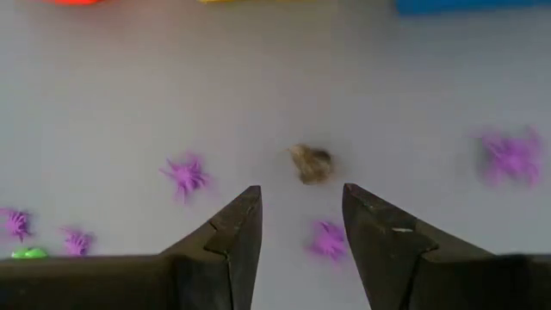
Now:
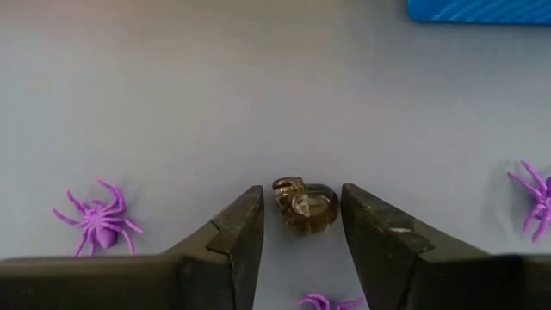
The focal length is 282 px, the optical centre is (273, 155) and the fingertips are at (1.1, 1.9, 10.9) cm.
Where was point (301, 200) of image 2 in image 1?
[306, 160]
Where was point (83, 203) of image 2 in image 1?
[176, 165]
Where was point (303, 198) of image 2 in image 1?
[307, 159]
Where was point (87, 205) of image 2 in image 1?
[178, 166]
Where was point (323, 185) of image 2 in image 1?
[324, 150]
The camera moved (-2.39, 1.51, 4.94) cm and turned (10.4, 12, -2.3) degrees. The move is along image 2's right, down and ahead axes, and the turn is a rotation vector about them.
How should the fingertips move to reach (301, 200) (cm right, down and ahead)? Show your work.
Match in image 1: (306, 160)
Lens distortion: small
Without the rotation = (306, 160) rotated by (-10.4, -12, 2.3) degrees = (245, 212)
Parallax in x = 245 - 301 = -56 px
Pixels from centre = 245 - 273 = -28 px
Depth = (focal length × move right - pixels from centre × move ahead) / parallax = (282 × (-2.39) - (-28) × 4.94) / (-56) = (-673.98 - (-138.32)) / (-56) = -535.66 / (-56) = 9.6 cm
Right of the camera = (x - centre x) × depth / focal length = (301 - 273) × 9.6 / 282 = 1.0 cm
Down from the camera = (y - centre y) × depth / focal length = (200 - 155) × 9.6 / 282 = 1.5 cm
Offset = (right, down, depth) - fingertips = (1.0, 1.5, 9.6) - (1.1, 1.9, 10.9) = (-0.1, -0.4, -1.3) cm
Between the fingers? yes
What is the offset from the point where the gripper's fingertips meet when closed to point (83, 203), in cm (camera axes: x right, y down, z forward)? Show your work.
Match in image 1: (176, 165)
Lens distortion: small
Without the rotation = (176, 165) rotated by (-10.4, -12, 2.3) degrees = (99, 215)
Parallax in x = 99 - 83 = 16 px
Pixels from centre = 99 - 273 = -174 px
Depth = (focal length × move right - pixels from centre × move ahead) / parallax = (282 × (-2.39) - (-174) × 4.94) / 16 = (-673.98 - (-859.56)) / 16 = 185.58 / 16 = 11.6 cm
Right of the camera = (x - centre x) × depth / focal length = (83 - 273) × 11.6 / 282 = -7.8 cm
Down from the camera = (y - centre y) × depth / focal length = (203 - 155) × 11.6 / 282 = 2.0 cm
Offset = (right, down, depth) - fingertips = (-7.8, 2.0, 11.6) - (1.1, 1.9, 10.9) = (-8.9, 0.1, 0.7) cm
Between the fingers? no
